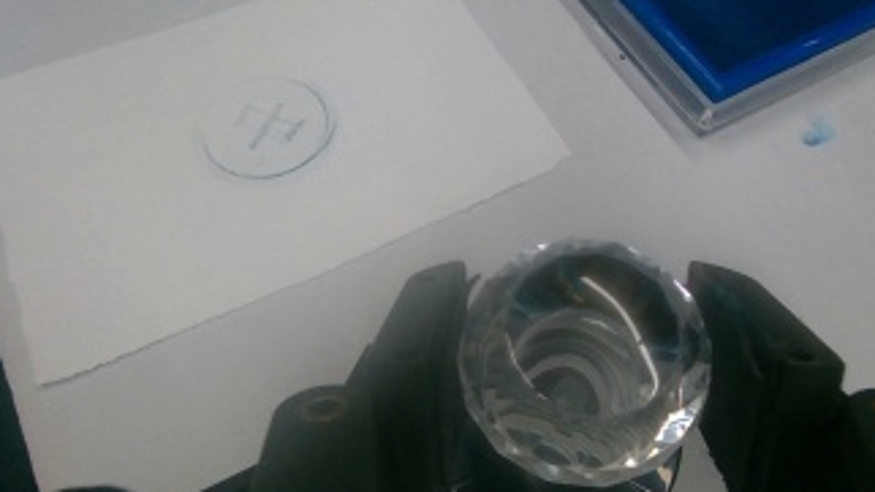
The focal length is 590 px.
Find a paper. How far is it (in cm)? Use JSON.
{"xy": [216, 156], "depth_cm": 17.0}
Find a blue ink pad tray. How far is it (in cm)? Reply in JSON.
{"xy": [735, 33], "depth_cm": 17.9}
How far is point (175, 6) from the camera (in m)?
0.192
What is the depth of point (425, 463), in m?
0.078
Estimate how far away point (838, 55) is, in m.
0.186
